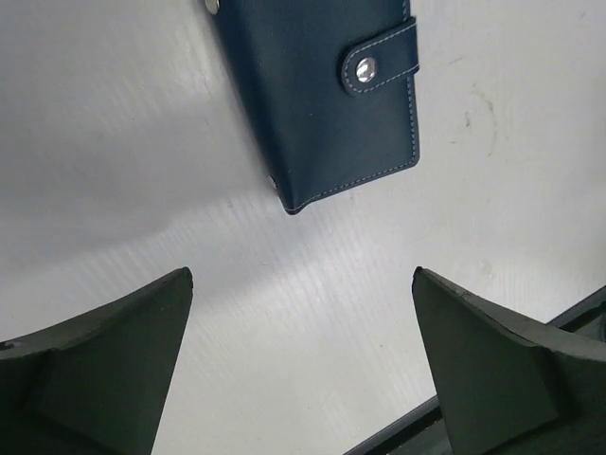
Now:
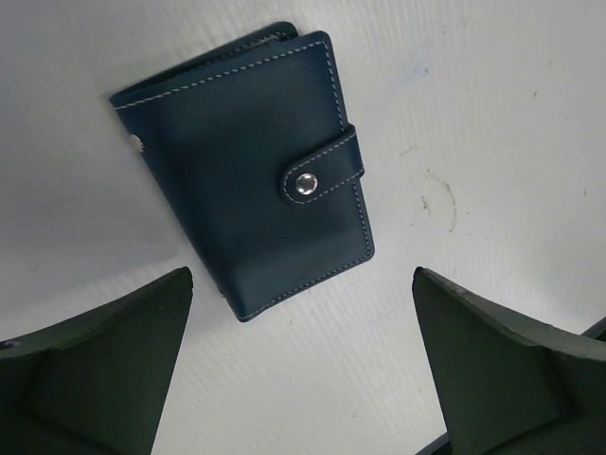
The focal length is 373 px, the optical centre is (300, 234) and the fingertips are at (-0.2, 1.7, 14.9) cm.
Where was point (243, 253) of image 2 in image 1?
[298, 138]
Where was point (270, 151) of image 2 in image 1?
[335, 29]
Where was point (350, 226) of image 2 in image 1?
[400, 126]
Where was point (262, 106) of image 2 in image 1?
out of view
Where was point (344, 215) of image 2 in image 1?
[395, 113]
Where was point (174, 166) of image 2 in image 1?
[245, 31]
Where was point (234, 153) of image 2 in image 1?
[302, 25]
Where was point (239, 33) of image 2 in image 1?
out of view
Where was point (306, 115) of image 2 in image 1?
out of view
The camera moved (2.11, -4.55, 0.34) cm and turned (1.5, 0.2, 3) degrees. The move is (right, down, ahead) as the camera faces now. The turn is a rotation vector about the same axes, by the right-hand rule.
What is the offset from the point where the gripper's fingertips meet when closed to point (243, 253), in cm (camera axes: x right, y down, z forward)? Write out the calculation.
In image 1: (298, 138)
Lens distortion: small
With the camera's turn undone = (298, 138) rotated by (-1.5, -0.2, -3) degrees = (292, 149)
Parallax in y = 149 - 253 = -104 px
Pixels from centre = 149 - 234 = -85 px
Depth = (focal length * move down - pixels from centre * move ahead) / parallax = (373 * (-4.55) - (-85) * 0.34) / (-104) = (-1697.15 - (-28.9)) / (-104) = -1668.25 / (-104) = 16.0 cm
Right of the camera = (x - centre x) * depth / focal length = (243 - 300) * 16.0 / 373 = -2.4 cm
Down from the camera = (y - centre y) * depth / focal length = (253 - 234) * 16.0 / 373 = 0.8 cm
From the fingertips = (right, down, depth) - fingertips = (-2.4, 0.8, 16.0) - (-0.2, 1.7, 14.9) = (-2.2, -0.9, 1.1) cm
Is that point where the fingertips would close? maybe
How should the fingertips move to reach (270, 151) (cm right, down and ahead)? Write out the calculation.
In image 1: (335, 29)
Lens distortion: small
With the camera's turn undone = (335, 29) rotated by (-1.5, -0.2, -3) degrees = (323, 40)
Parallax in y = 40 - 151 = -111 px
Pixels from centre = 40 - 234 = -194 px
Depth = (focal length * move down - pixels from centre * move ahead) / parallax = (373 * (-4.55) - (-194) * 0.34) / (-111) = (-1697.15 - (-65.96)) / (-111) = -1631.19 / (-111) = 14.7 cm
Right of the camera = (x - centre x) * depth / focal length = (270 - 300) * 14.7 / 373 = -1.2 cm
Down from the camera = (y - centre y) * depth / focal length = (151 - 234) * 14.7 / 373 = -3.3 cm
From the fingertips = (right, down, depth) - fingertips = (-1.2, -3.3, 14.7) - (-0.2, 1.7, 14.9) = (-1.0, -5.0, -0.2) cm
Is that point where the fingertips would close? no
